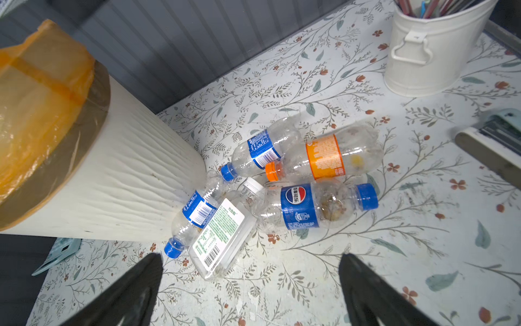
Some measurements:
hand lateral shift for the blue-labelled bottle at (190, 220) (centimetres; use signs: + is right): -9.9
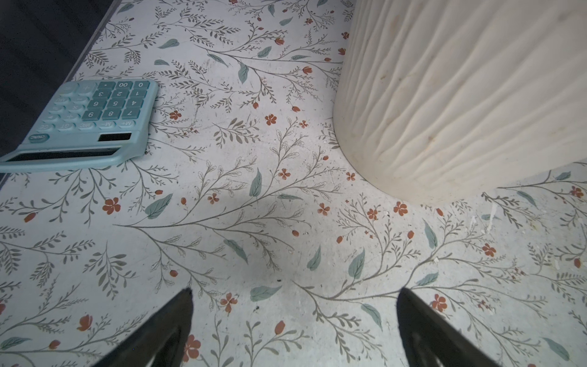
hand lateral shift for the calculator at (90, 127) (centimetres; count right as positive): -22.9
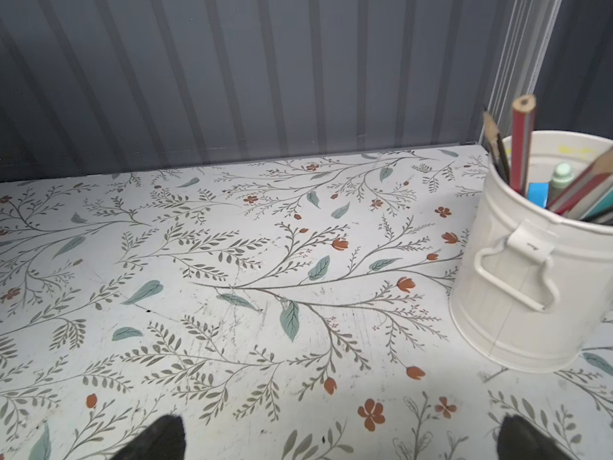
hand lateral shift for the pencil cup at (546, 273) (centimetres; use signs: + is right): 10.0
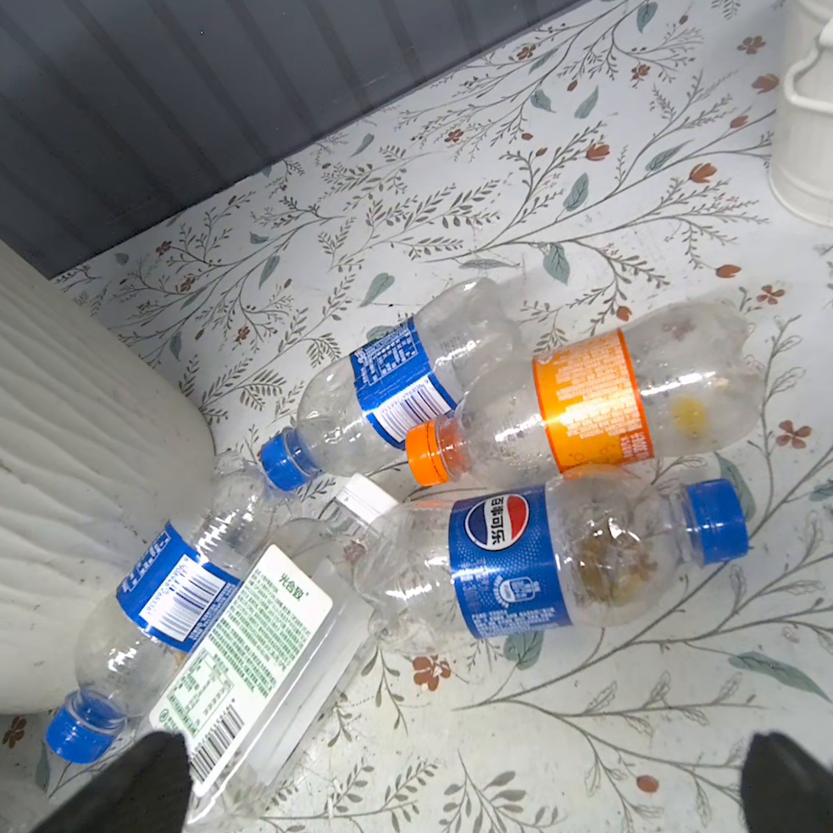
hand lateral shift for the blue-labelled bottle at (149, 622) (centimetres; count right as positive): -15.1
